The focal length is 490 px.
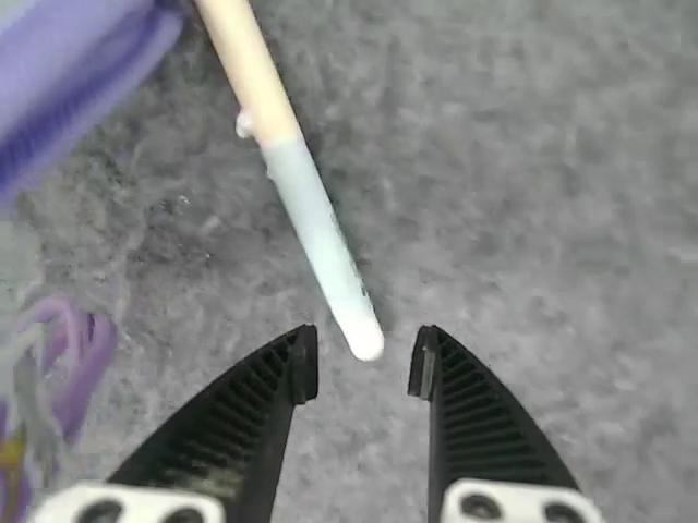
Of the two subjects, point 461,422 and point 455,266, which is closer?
point 461,422

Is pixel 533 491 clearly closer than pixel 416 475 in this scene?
Yes

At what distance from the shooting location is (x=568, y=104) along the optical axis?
141 mm

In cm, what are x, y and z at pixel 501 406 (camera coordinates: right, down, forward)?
(3.2, 3.0, 10.1)

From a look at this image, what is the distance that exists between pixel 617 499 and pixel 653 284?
9.4 centimetres

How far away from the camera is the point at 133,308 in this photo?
17.1 centimetres

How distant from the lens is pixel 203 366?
180 mm

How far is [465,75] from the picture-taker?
13.9 centimetres

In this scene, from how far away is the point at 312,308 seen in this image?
0.553 feet

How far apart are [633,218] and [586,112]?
37 mm

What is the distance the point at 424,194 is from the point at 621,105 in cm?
5.9

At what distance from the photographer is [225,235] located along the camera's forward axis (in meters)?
0.160

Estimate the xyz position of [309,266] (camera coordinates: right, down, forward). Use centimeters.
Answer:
(-1.1, 0.3, 16.2)

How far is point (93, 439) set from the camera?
194 mm

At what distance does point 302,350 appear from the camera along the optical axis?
12.1 centimetres

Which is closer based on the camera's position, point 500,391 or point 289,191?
point 500,391

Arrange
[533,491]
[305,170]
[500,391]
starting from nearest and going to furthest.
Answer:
[533,491]
[500,391]
[305,170]

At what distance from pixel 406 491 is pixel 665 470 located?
0.099m

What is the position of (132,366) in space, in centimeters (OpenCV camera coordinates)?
(-7.6, 4.0, 18.0)

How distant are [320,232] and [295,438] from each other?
87mm

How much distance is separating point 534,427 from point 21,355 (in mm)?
175

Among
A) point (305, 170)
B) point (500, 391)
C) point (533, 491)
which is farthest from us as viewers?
point (305, 170)

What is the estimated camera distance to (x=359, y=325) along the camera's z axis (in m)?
0.160
